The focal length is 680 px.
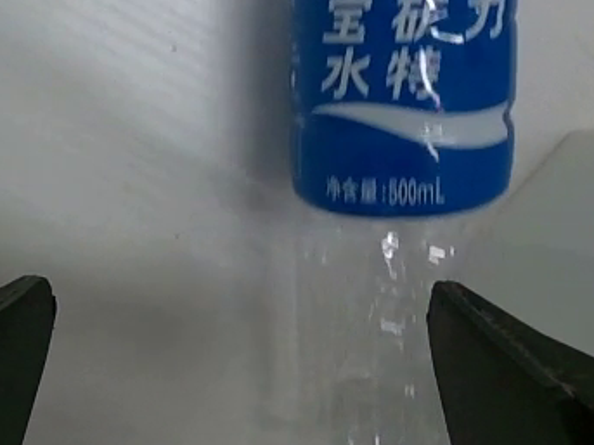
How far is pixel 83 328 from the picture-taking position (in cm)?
20.7

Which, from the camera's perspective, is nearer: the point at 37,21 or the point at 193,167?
the point at 37,21

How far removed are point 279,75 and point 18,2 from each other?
0.08m

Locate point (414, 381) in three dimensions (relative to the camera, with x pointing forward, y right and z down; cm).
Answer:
(27.1, 4.6, 6.3)

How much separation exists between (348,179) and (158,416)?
10.9cm

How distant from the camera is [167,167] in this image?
0.677ft

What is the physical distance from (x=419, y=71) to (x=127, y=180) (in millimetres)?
91

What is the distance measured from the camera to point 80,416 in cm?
21.4

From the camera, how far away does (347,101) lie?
17.4 cm

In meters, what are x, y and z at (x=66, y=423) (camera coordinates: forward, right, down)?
(0.213, -0.073, 0.064)

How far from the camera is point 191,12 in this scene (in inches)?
7.78

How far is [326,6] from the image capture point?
0.17 meters

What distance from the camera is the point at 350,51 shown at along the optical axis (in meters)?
0.17

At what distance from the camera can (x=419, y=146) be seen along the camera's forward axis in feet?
0.56

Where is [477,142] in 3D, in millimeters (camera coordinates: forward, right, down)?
(176, 46, -20)

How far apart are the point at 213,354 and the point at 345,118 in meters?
0.10

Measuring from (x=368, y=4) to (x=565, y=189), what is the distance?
12.3cm

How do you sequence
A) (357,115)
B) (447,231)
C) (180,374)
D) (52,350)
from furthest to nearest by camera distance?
(447,231) > (180,374) > (52,350) > (357,115)

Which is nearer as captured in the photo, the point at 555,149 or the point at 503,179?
the point at 503,179

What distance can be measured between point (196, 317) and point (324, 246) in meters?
0.05

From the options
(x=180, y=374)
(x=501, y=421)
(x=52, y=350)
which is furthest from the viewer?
(x=180, y=374)

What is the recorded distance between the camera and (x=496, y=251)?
25.9 cm

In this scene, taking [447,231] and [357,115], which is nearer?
[357,115]
